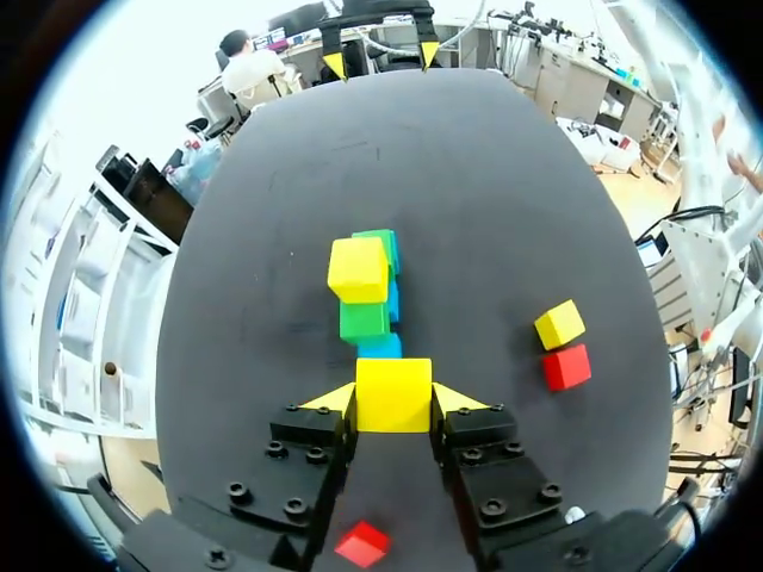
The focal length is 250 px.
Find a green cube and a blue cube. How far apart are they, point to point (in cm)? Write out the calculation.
Green cube: at (364, 322), depth ≈ 15.8 cm
Blue cube: at (388, 348), depth ≈ 18.0 cm
Offset in the image plane ≈ 2.6 cm
Depth offset = 18.0 - 15.8 = 2.2 cm
Straight-line distance = √(offset in the image plane² + depth offset²) = √(2.6² + 2.2²) = 3.4 cm
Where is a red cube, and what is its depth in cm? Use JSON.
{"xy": [568, 368], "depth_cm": 15.8}
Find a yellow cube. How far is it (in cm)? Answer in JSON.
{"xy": [394, 387], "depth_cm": 10.0}
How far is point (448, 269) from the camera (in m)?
0.235
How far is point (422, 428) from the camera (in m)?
0.093
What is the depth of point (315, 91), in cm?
46.3
